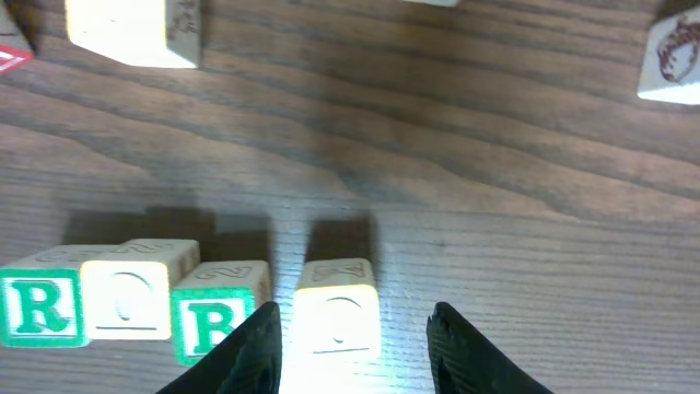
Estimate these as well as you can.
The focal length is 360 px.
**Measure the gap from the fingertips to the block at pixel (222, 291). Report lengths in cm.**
5.6

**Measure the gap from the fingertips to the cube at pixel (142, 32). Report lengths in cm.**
11.0

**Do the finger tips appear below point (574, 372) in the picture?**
no

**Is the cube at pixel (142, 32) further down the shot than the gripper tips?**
no

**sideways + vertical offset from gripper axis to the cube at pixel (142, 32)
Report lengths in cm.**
6.7 left; 7.0 up

